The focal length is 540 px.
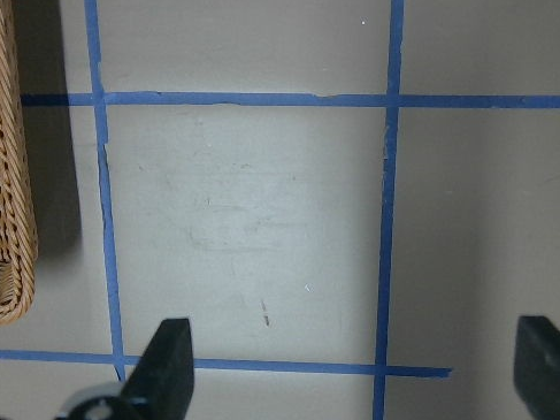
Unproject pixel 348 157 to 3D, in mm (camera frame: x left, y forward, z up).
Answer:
(-57, 438, 43)

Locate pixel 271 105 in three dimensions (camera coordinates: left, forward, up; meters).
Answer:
(0.006, 0.436, 0.085)

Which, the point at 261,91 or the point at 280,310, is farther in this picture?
the point at 280,310

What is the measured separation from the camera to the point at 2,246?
0.475 m

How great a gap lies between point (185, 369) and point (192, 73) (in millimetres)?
336

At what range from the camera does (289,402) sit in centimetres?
50.2

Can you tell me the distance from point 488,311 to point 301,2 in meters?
0.300

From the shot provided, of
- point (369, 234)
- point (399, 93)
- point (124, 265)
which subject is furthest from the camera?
point (124, 265)

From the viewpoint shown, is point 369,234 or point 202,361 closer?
point 369,234

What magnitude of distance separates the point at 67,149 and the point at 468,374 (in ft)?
1.313

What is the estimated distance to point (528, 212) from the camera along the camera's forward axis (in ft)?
1.415

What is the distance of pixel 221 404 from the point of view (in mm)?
511

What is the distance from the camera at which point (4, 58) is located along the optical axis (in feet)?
1.269

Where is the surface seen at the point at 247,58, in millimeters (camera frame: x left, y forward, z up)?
(25, 428, 121)

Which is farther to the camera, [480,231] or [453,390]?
[453,390]

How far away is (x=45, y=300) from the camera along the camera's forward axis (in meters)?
0.505

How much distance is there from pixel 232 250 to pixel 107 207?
0.114m

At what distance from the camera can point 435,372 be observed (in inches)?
18.78

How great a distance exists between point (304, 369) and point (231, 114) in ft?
0.777

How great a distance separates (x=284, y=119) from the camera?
43.7cm

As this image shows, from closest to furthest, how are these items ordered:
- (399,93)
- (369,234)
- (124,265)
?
(399,93), (369,234), (124,265)

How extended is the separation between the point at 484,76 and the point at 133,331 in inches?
14.76

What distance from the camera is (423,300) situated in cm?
46.1
